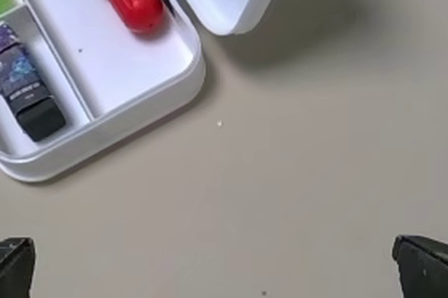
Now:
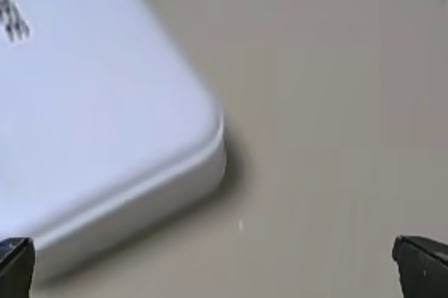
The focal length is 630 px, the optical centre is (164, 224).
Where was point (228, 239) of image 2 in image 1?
[210, 139]
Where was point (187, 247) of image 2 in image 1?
[175, 148]
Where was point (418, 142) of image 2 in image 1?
[374, 43]
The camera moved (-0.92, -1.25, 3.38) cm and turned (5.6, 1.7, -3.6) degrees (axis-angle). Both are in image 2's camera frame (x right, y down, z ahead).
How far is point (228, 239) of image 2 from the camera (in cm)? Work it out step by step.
In image 1: (210, 139)
Lens distortion: small
Corrected for the turn = (210, 139) rotated by (-5.6, -1.7, 3.6) degrees = (194, 204)
Shift in y = 204 − 239 = -35 px
Pixels from centre = 204 − 224 = -20 px
Depth = (focal length × move down − pixels from centre × move ahead) ÷ shift = (630 × (-1.25) − (-20) × 3.38) ÷ (-35) = (-787.5 − (-67.6)) ÷ (-35) = -719.9 ÷ (-35) = 20.6 cm
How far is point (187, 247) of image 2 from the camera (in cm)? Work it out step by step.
In image 1: (175, 148)
Lens distortion: small
Corrected for the turn = (175, 148) rotated by (-5.6, -1.7, 3.6) degrees = (159, 210)
Shift in y = 210 − 247 = -37 px
Pixels from centre = 210 − 224 = -14 px
Depth = (focal length × move down − pixels from centre × move ahead) ÷ shift = (630 × (-1.25) − (-14) × 3.38) ÷ (-37) = (-787.5 − (-47.32)) ÷ (-37) = -740.18 ÷ (-37) = 20.0 cm
